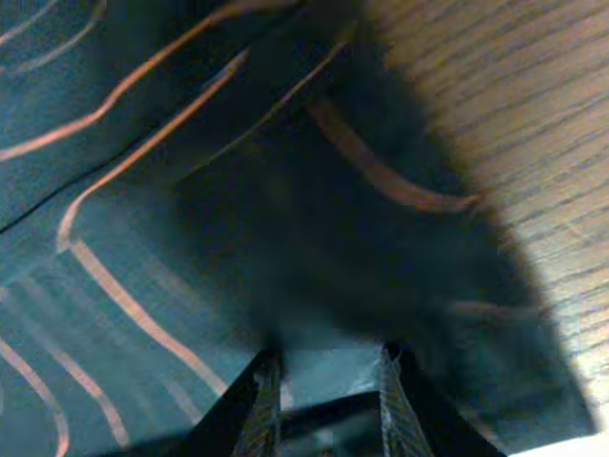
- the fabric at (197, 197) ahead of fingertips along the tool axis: 0.7 centimeters.
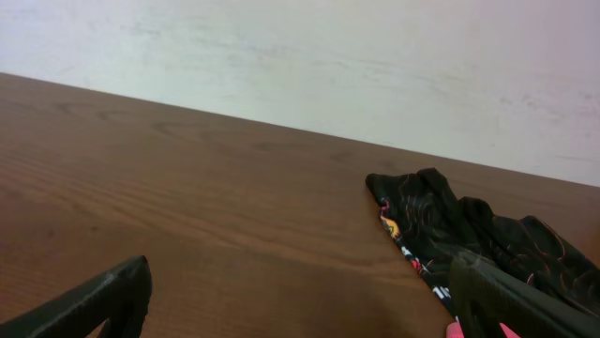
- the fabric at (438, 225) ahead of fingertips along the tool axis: 26.6 centimeters.
